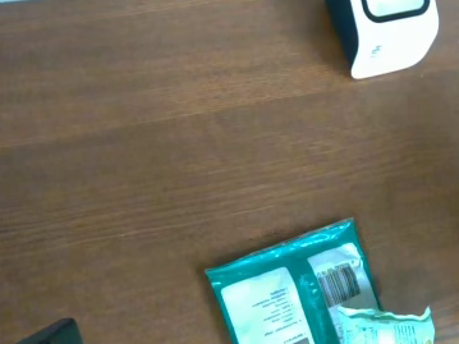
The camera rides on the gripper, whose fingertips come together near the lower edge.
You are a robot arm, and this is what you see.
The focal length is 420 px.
| the barcode @ x=336, y=279 depth along approach from the fingertips | 0.225 meters |
| lateral move to align with the barcode @ x=336, y=279 | right by 0.040 meters |
